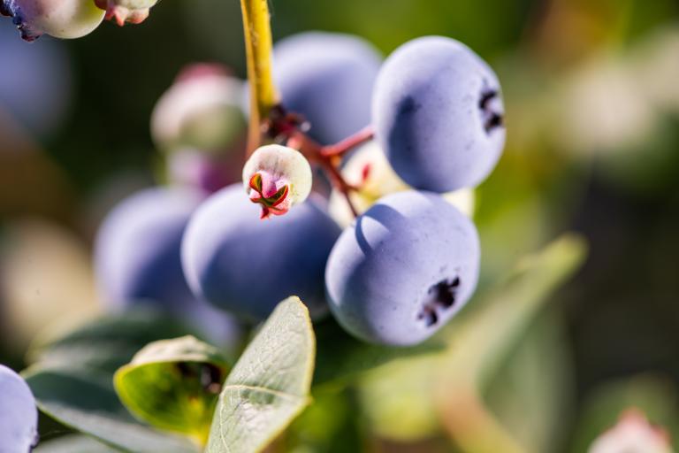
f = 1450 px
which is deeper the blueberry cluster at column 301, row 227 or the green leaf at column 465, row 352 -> The green leaf
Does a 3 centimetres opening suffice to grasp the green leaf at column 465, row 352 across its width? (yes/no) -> Yes
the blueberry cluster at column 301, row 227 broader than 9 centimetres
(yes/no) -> No
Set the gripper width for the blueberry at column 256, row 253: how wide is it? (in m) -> 0.014 metres
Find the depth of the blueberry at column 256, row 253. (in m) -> 0.137 metres
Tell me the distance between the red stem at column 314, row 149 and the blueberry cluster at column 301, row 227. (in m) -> 0.008 metres
